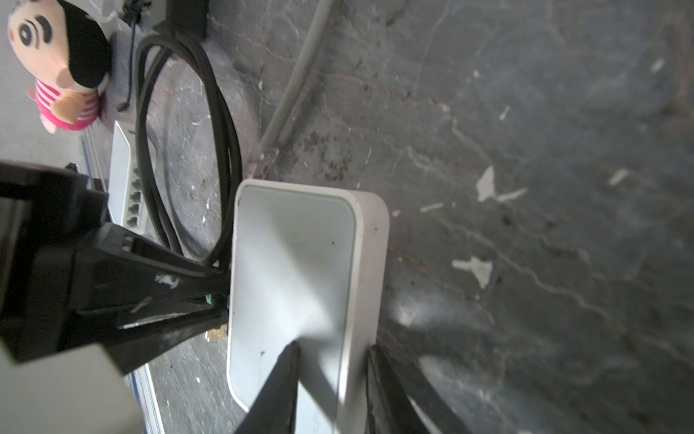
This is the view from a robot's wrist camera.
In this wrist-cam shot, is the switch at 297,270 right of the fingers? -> No
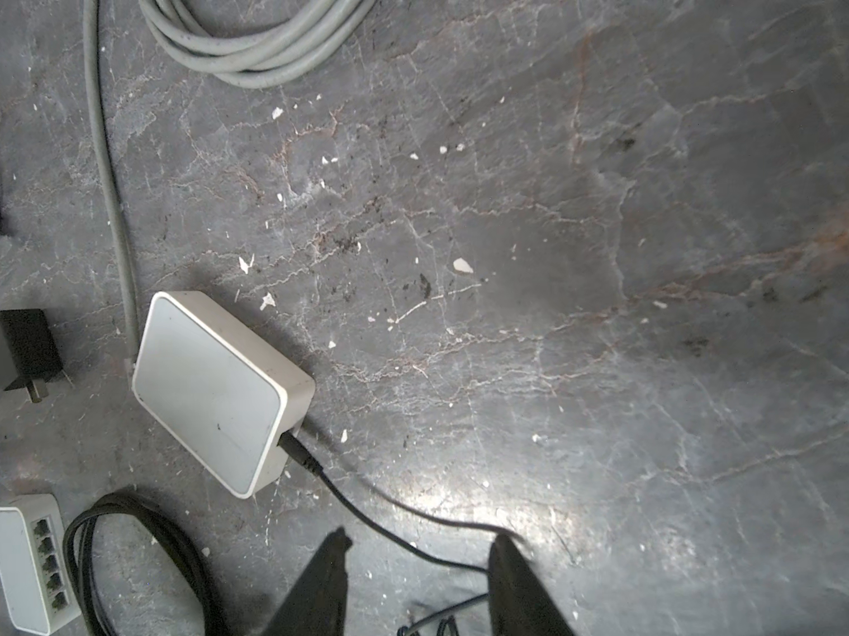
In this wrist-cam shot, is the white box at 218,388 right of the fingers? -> No
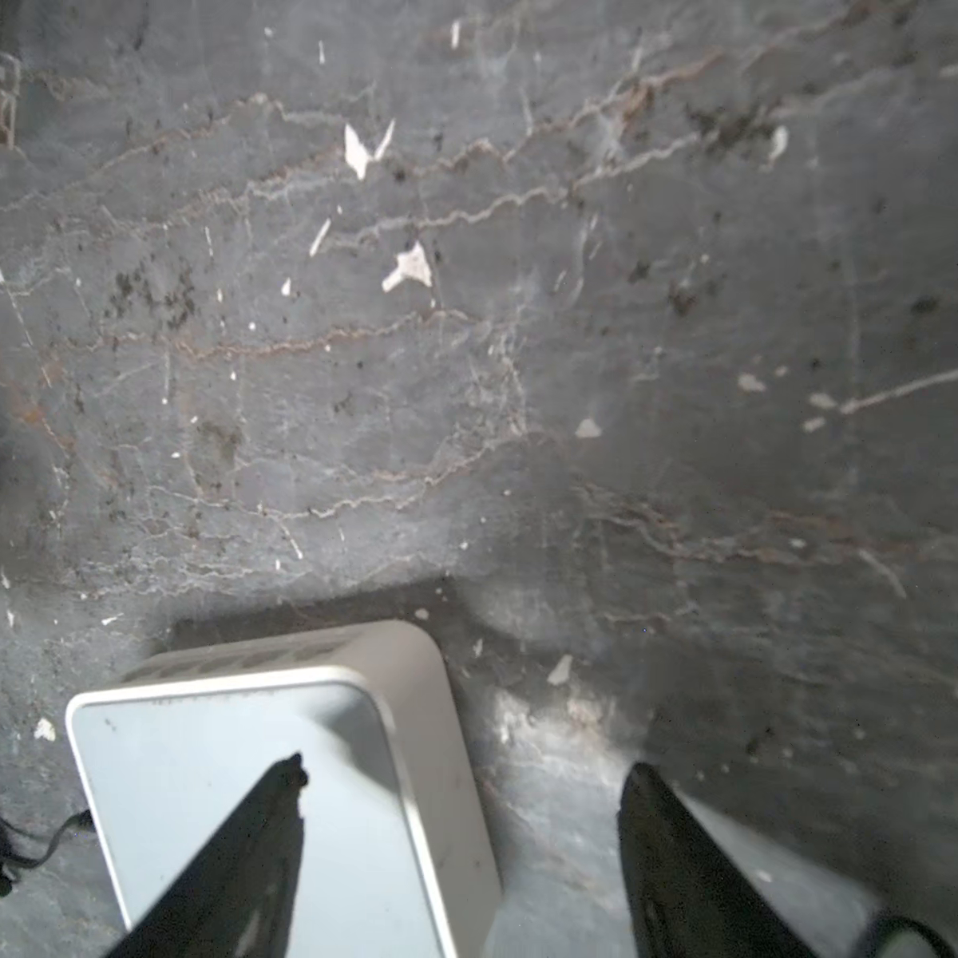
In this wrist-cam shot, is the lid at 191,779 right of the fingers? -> No
